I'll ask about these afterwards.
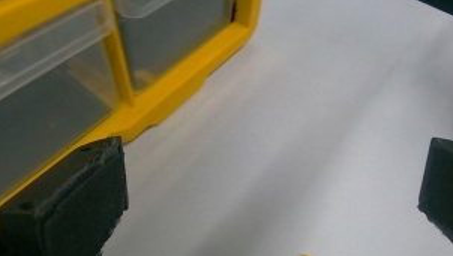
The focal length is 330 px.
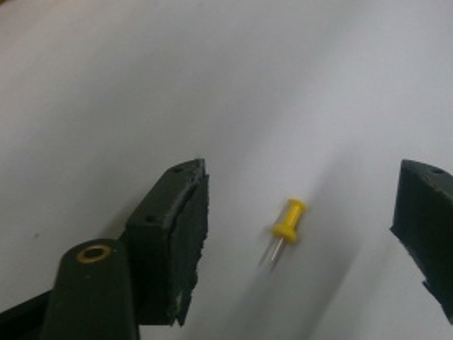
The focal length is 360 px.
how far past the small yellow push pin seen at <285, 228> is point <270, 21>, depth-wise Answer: 3.4 cm
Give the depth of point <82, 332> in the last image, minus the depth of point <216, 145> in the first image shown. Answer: -18.1 cm
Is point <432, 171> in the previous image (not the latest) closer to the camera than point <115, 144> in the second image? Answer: yes
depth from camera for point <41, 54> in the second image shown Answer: 13.9 cm
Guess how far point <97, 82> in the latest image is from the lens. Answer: 13.5 cm
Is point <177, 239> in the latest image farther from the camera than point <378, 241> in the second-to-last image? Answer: no
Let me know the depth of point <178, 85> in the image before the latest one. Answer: 23.3 cm
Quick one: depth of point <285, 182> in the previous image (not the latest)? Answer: 21.8 cm
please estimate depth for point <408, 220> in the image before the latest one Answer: 20.6 cm
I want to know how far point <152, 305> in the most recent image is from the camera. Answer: 6.9 cm
